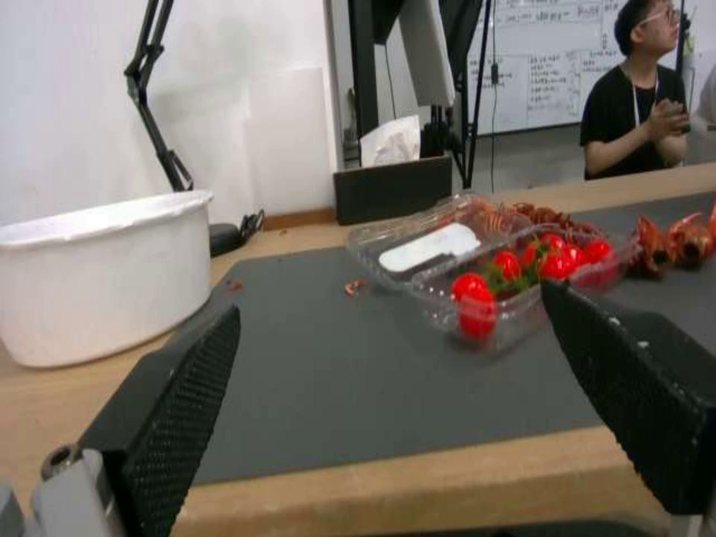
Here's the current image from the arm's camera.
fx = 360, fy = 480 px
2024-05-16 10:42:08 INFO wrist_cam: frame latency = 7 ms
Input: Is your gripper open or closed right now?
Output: It is open.
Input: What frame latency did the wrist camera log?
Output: The logged frame latency was 7 ms.
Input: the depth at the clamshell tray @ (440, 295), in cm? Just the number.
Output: 27.4
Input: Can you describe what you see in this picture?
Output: Between my black gripper fingers is a table with a dark grey mat, a white tub, a clear plastic container of small red tomatoes and some reddish crayfish-like items, with a person and a whiteboard in the background.
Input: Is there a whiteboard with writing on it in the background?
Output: Yes, there is.
